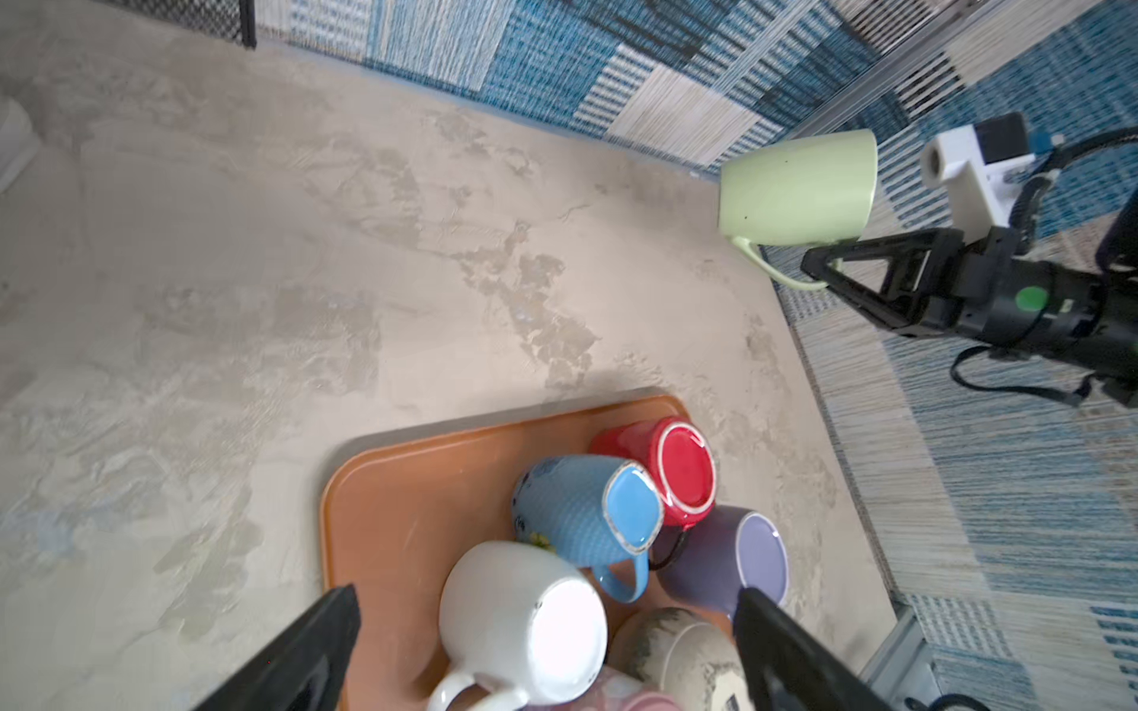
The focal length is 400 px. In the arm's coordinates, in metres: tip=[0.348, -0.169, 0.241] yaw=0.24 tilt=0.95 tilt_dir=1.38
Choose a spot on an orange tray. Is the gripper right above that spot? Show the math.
Orange tray: pixel (380, 493)
Going straight down, the gripper lands at: (377, 531)
Offset right in the image: about -0.001 m
Offset up in the image: about 0.023 m
Image right, in the arm's axes = (cos(yaw), sin(yaw)) = (cos(0.24), sin(0.24)) = (0.971, 0.238)
Image up, in the arm's axes = (-sin(yaw), cos(yaw)) = (-0.238, 0.971)
Move = offset right * image right + offset up * image up = -0.001 * (0.971, 0.238) + 0.023 * (-0.238, 0.971) = (-0.006, 0.022) m
Target = tip + move = (0.348, -0.169) + (-0.006, 0.022) = (0.342, -0.147) m
Length of the move = sqrt((-0.006)^2 + 0.022^2) = 0.023 m
Lined up (within 0.02 m)? 0.023 >= 0.02, so no
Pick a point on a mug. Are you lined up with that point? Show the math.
Mug: pixel (798, 188)
Going straight down, the gripper lands at: (377, 531)
Offset right in the image: about 0.238 m
Offset up in the image: about 0.225 m
Image right, in the arm's axes = (cos(yaw), sin(yaw)) = (cos(0.24), sin(0.24)) = (0.971, 0.238)
Image up, in the arm's axes = (-sin(yaw), cos(yaw)) = (-0.238, 0.971)
Move = offset right * image right + offset up * image up = 0.238 * (0.971, 0.238) + 0.225 * (-0.238, 0.971) = (0.178, 0.275) m
Target = tip + move = (0.348, -0.169) + (0.178, 0.275) = (0.526, 0.106) m
Length of the move = sqrt(0.178^2 + 0.275^2) = 0.328 m
Lined up (within 0.02 m)? 0.328 >= 0.02, so no
